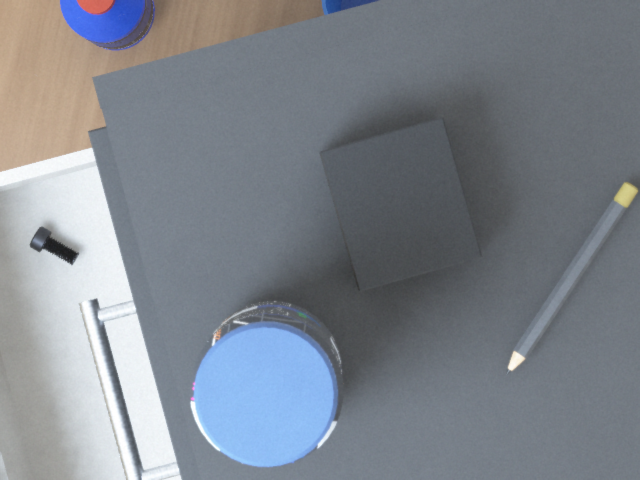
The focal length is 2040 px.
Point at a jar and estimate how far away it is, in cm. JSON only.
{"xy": [268, 385], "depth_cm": 92.5}
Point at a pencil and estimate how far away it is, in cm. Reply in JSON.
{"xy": [572, 275], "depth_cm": 104.7}
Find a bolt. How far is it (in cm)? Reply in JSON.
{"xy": [52, 246], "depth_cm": 130.7}
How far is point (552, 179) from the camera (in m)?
1.054
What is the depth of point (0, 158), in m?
1.736
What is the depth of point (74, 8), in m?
1.605
